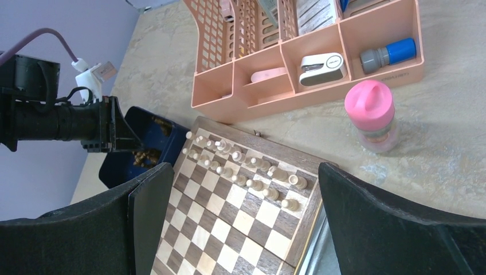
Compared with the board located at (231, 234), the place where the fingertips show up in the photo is higher.
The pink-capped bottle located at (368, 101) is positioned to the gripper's right.
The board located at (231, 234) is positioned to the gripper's left.
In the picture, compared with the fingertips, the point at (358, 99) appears higher.
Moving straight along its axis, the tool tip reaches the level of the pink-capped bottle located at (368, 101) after 9 cm.
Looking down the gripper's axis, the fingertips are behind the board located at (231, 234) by 4 cm.
